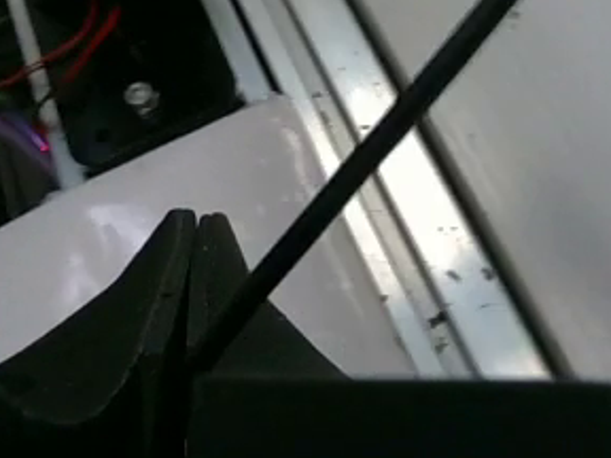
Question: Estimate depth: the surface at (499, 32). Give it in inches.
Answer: 11.9 in or so.

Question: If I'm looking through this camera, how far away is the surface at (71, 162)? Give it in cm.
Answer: I'd say 31.3 cm.

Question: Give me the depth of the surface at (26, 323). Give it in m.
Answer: Roughly 0.295 m from the viewpoint.

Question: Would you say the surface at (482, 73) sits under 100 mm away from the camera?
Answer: No

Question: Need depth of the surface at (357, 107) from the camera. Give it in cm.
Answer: Estimated at 30.6 cm.

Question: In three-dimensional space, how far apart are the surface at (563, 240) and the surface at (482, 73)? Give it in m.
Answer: That's roughly 0.066 m.

